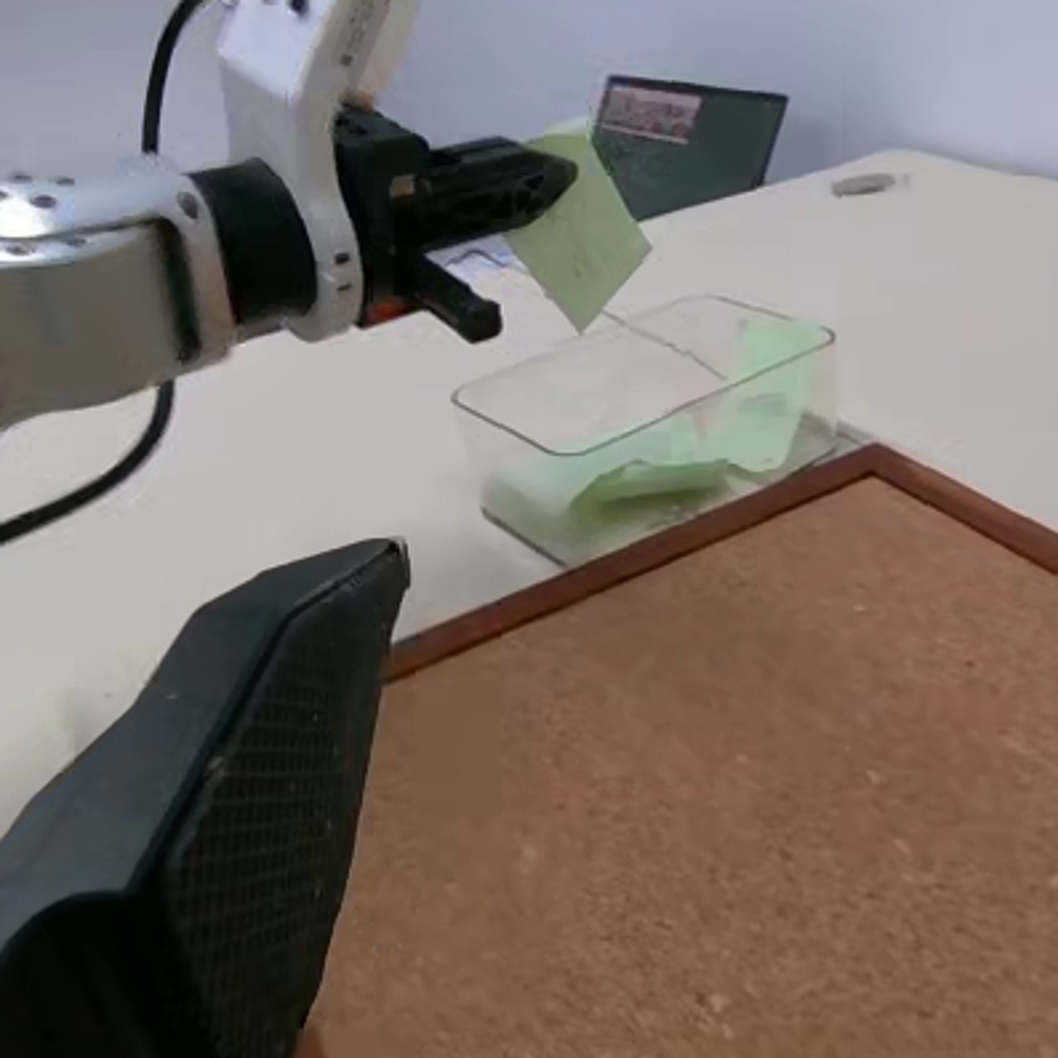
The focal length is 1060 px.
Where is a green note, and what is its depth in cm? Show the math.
Position in the image: (584, 233)
Edges: (517, 256), (621, 201)
Size in the image = √((621 - 517)² + (256 - 201)²) = 118 px
True size ≈ 4.5 cm
Distance = focal length × true size / size in the image = 1060 × 4.5 / 118 = 40.4 cm
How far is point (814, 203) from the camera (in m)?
0.871
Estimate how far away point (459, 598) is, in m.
0.402
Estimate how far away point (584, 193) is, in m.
0.381
